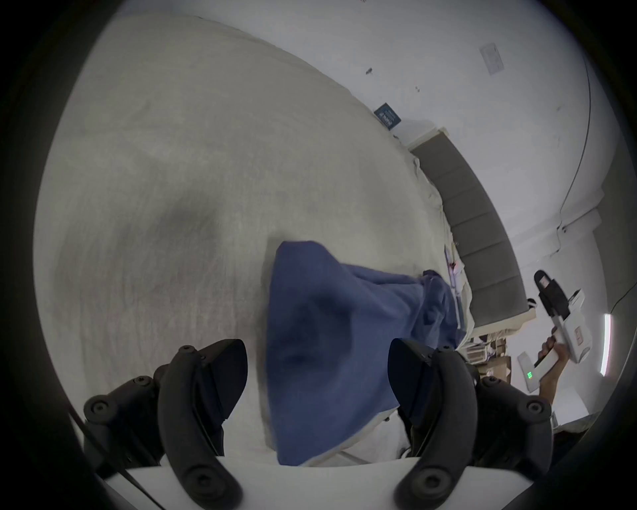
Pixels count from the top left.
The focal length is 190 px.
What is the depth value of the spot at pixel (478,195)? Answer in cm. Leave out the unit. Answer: 67.9
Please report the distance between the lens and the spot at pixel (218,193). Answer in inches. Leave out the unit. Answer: 5.0
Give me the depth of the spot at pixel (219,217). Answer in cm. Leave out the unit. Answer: 12.3
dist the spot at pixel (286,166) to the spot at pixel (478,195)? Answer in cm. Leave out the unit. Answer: 97.7
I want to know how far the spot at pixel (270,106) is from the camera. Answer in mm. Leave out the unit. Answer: 205
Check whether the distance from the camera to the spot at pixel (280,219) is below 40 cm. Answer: yes
